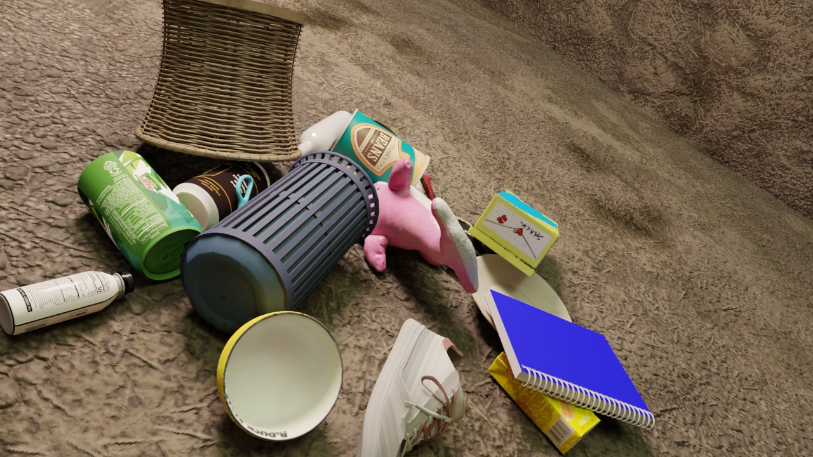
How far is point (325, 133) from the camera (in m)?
0.990
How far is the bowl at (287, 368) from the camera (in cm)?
55.9
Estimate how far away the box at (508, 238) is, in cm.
96.5
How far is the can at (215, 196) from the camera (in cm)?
75.7
